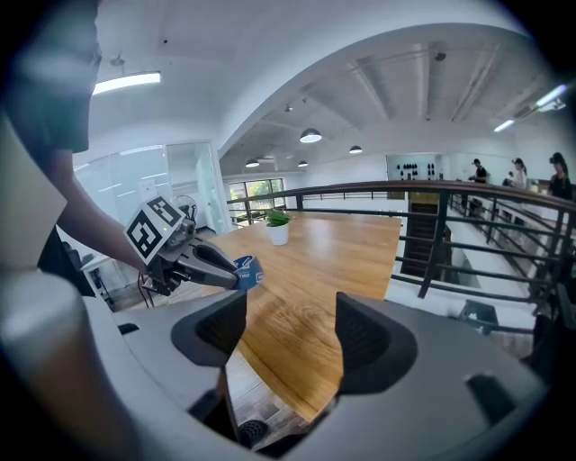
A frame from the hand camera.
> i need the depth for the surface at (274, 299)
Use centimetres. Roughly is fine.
32 centimetres
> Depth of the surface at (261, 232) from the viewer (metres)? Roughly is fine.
0.85 metres
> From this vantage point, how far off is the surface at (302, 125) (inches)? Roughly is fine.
176 inches
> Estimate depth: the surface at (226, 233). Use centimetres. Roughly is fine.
95 centimetres
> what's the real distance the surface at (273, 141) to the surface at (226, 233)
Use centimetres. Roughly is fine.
581 centimetres
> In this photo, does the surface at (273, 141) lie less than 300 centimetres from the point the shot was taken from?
Nope
